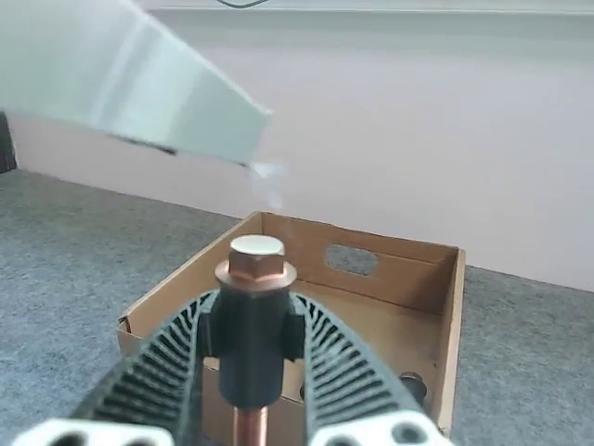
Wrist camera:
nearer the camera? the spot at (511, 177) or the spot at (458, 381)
The spot at (458, 381)
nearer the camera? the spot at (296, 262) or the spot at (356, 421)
The spot at (356, 421)
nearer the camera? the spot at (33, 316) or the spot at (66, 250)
The spot at (33, 316)
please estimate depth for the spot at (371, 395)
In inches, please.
3.3 inches
